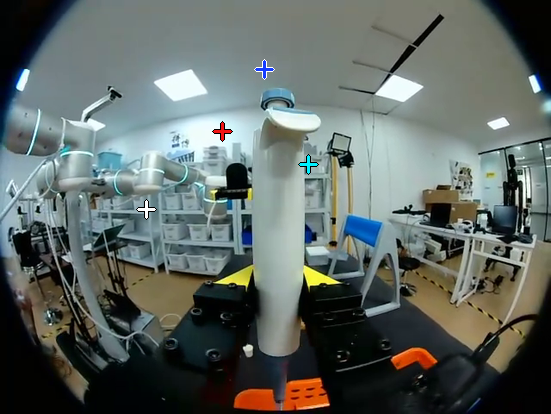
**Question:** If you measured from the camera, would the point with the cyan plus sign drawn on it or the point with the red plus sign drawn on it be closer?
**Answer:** The point with the cyan plus sign drawn on it.

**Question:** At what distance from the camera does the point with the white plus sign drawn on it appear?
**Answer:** 7.4 feet.

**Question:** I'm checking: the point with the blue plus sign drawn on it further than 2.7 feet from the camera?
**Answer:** Yes.

